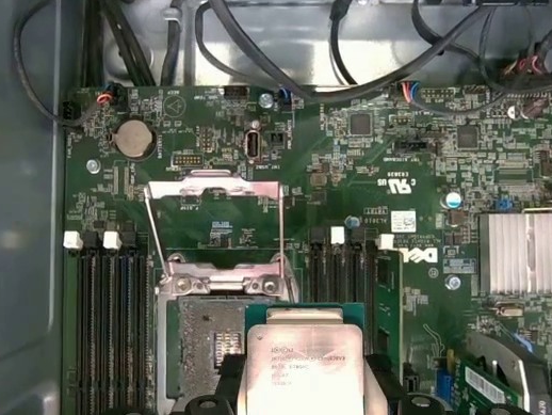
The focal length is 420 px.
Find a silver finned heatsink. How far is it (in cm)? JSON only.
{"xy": [524, 251], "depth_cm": 21.5}
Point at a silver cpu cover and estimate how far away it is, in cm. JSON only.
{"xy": [210, 182], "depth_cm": 22.8}
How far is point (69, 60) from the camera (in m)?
0.237
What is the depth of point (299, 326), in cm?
15.9
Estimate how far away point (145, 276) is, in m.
0.226
